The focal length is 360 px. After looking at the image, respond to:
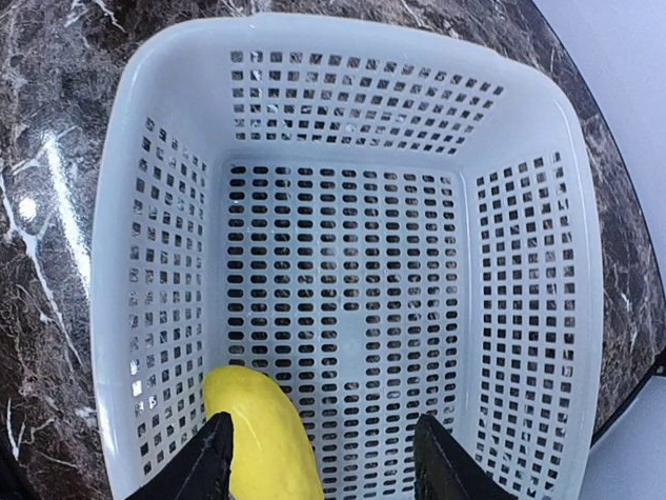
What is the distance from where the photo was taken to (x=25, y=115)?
215 mm

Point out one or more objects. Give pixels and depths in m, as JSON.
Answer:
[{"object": "perforated white basket", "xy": [112, 260], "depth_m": 0.131}]

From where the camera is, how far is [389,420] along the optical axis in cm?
24.8

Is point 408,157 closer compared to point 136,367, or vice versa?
point 136,367

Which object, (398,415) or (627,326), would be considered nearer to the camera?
(398,415)

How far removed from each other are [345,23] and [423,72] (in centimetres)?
5.3

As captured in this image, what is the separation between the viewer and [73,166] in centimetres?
22.2

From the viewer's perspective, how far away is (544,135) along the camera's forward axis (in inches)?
7.86

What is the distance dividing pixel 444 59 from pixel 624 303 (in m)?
0.345

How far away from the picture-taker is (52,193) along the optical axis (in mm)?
217

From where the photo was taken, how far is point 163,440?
0.154 m

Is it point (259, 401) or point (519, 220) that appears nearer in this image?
point (259, 401)

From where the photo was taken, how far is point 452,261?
0.266 meters

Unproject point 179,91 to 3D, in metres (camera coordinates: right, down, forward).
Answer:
(-0.079, -0.083, 0.163)

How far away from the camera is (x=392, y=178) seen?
0.861 ft

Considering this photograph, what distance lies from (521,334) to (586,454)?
9.8 centimetres

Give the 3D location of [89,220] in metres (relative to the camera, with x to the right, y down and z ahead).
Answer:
(-0.178, -0.022, 0.222)

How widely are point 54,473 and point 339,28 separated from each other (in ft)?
1.231
